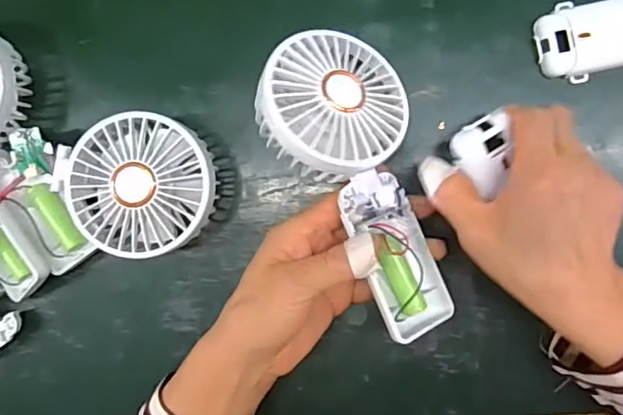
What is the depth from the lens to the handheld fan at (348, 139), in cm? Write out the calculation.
Edge pixels: (281, 43), (453, 315)
Real span across the view ≈ 18.8 cm
Apparent span = sqrt((453 - 281)^2 + (315 - 43)^2) = 322 px
Focal length ≈ 540 px
Distance from the camera = focal length * real span / apparent span = 540 * 18.8 / 322 = 31.5 cm
